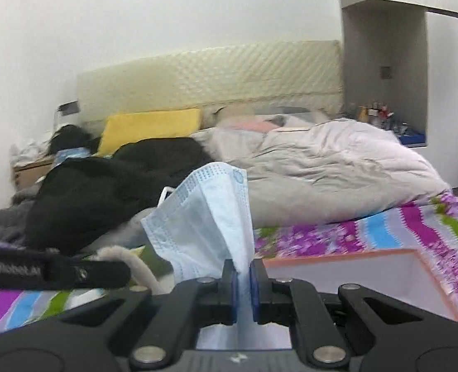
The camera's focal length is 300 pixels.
Which of the spot at (92, 32) and the spot at (108, 237) is the camera farther from?
A) the spot at (108, 237) B) the spot at (92, 32)
Answer: B) the spot at (92, 32)
Distance between the spot at (108, 237) and the spot at (358, 234) please
A) 0.331 metres B) 0.638 metres C) 1.226 metres D) 0.172 metres
Answer: B) 0.638 metres
Nearer to camera: the spot at (411, 265), or the spot at (358, 234)?
A) the spot at (411, 265) B) the spot at (358, 234)
Answer: A) the spot at (411, 265)
Find the distance between the spot at (15, 318) and the camera.
A) 0.523 metres B) 0.350 metres
Answer: A) 0.523 metres
